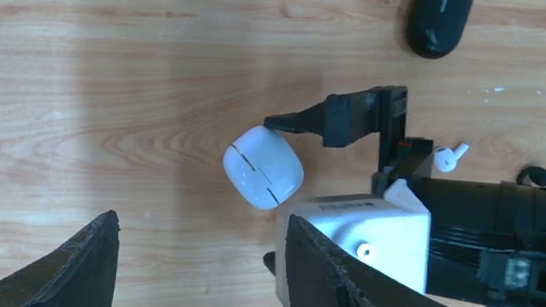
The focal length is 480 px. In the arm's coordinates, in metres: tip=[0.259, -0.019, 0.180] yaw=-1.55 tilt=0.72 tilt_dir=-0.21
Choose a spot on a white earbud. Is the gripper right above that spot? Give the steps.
White earbud: pixel (447, 157)
Going straight down, the gripper lands at: (149, 144)
Gap right in the image ≈ 0.224 m
Gap up in the image ≈ -0.013 m
Image right, in the arm's axes = (cos(yaw), sin(yaw)) = (cos(-1.55), sin(-1.55)) = (0.021, -1.000)
Image up, in the arm's axes = (-sin(yaw), cos(yaw)) = (1.000, 0.021)
Move = gap right * image right + gap up * image up = 0.224 * (0.021, -1.000) + (-0.013) * (1.000, 0.021) = (-0.008, -0.224) m
Goal = tip + move = (0.259, -0.019) + (-0.008, -0.224) = (0.251, -0.243) m
Distance to move = sqrt((-0.008)^2 + (-0.224)^2) = 0.224 m
Lined up (within 0.02 m)? 0.224 >= 0.02, so no
